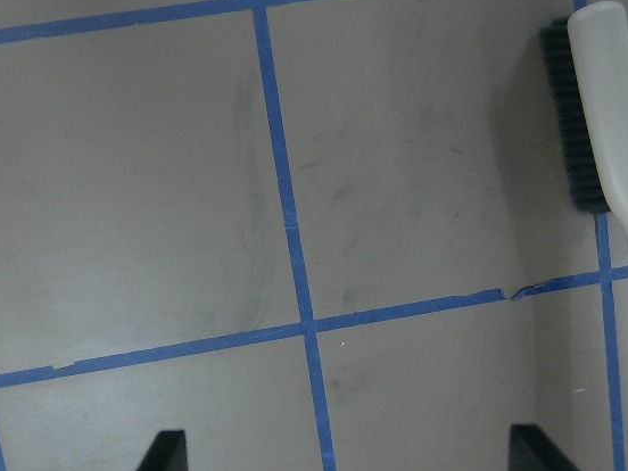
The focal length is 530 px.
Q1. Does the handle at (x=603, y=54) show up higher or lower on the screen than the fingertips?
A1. Higher.

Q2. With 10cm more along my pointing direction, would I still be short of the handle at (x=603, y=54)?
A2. Yes.

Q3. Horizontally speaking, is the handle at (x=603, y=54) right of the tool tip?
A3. Yes.

